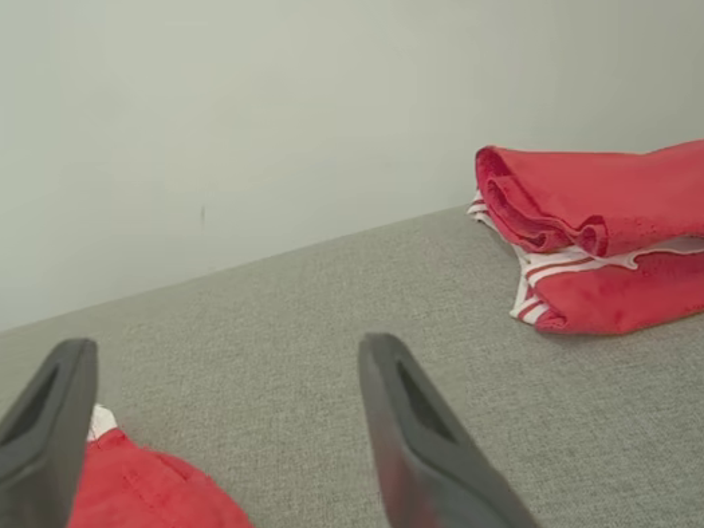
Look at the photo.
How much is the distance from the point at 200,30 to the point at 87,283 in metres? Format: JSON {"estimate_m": 0.273}
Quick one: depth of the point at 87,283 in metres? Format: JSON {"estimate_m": 0.653}
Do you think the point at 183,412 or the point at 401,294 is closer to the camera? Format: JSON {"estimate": "point at 183,412"}
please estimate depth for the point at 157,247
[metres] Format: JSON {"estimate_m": 0.643}
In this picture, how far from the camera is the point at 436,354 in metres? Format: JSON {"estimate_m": 0.308}
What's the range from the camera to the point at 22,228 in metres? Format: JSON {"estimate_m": 0.628}
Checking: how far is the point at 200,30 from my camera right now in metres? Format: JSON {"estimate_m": 0.574}
